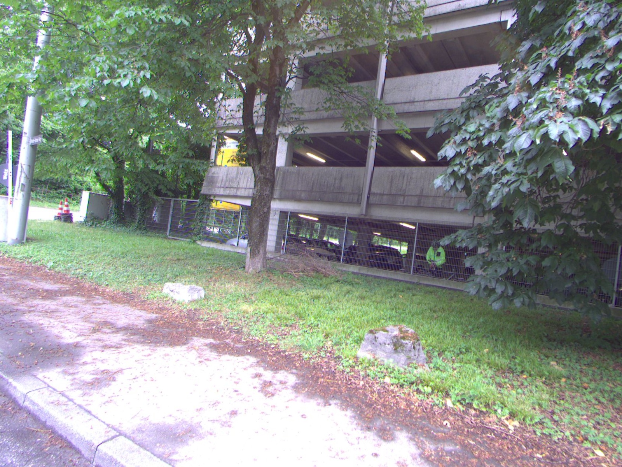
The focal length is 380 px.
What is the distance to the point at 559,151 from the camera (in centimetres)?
266

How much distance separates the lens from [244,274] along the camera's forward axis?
8874 mm

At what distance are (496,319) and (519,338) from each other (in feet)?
3.74

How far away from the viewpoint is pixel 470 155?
4.17m

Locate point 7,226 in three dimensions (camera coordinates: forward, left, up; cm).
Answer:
(1125, 837, 18)

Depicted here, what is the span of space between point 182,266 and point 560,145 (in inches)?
344

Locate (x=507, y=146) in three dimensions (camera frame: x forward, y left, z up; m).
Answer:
(2.75, -1.45, 0.62)

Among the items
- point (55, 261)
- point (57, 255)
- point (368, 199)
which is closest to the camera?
point (55, 261)

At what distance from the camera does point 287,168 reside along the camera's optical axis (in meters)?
14.7

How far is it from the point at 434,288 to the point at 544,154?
25.4 feet

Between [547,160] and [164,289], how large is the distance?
6.42 metres

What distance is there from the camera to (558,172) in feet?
9.66

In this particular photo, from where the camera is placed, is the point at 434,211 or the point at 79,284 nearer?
the point at 79,284

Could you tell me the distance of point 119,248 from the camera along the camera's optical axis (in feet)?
38.7

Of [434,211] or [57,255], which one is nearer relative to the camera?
[57,255]

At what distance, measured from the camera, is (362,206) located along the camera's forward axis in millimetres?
12402

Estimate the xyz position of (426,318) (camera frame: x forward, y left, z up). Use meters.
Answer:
(6.16, -1.90, -1.35)

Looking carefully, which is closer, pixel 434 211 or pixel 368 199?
pixel 434 211

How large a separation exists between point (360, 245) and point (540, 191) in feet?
58.8

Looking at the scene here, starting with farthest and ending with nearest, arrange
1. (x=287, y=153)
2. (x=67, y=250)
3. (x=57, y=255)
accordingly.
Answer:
(x=287, y=153) > (x=67, y=250) > (x=57, y=255)

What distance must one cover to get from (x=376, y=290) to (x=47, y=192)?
40676mm

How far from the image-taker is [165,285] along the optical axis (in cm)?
751

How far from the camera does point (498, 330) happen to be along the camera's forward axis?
566 cm
